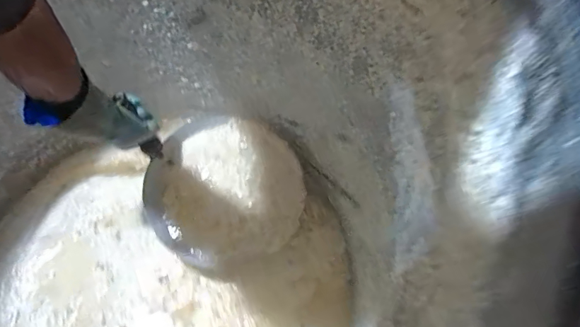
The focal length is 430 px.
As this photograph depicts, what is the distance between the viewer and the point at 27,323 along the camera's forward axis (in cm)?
80.0

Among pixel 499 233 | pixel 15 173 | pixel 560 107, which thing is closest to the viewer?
pixel 560 107

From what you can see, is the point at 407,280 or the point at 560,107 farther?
the point at 407,280

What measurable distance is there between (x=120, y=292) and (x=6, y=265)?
23.3 centimetres

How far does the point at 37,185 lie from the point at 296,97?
1.922 ft

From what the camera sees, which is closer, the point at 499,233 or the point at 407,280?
the point at 499,233

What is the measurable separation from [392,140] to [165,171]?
483 millimetres

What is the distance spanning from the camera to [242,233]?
83.7 centimetres

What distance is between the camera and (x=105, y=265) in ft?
2.83

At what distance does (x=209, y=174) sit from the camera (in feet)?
2.84

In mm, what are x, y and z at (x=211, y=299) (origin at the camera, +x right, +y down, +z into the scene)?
(-155, 270, 846)

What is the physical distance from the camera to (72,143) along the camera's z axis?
97.0cm

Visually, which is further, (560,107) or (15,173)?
(15,173)

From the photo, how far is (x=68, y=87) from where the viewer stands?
557mm

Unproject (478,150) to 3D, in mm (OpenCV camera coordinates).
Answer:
(143, -10, 323)

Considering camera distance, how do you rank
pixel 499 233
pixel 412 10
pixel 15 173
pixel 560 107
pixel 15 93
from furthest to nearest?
pixel 15 173, pixel 15 93, pixel 412 10, pixel 499 233, pixel 560 107

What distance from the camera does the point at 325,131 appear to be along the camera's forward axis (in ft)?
2.59

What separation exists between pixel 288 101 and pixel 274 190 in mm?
181

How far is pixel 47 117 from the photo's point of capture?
62.2 centimetres

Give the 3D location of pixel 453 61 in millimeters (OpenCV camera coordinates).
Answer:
(144, -90, 375)

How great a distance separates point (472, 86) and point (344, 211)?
540mm

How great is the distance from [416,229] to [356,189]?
0.979 feet

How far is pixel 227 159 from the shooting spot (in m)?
0.87
